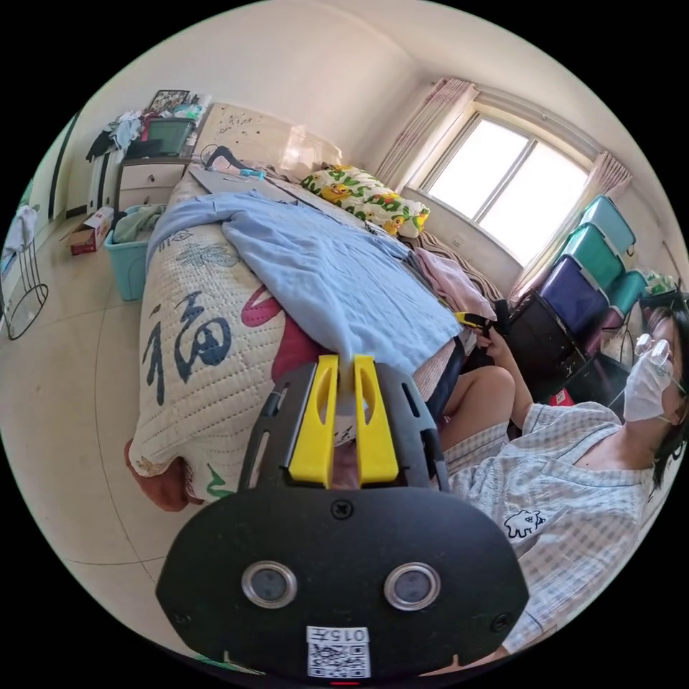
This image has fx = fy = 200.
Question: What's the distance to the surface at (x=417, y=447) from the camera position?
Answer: Roughly 0.068 m.

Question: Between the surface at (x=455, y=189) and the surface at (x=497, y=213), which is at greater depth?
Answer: The farther one is the surface at (x=455, y=189).

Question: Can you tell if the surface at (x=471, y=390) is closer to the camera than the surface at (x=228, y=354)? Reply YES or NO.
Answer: NO.

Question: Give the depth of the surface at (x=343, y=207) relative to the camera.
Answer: I'd say 1.400 m.

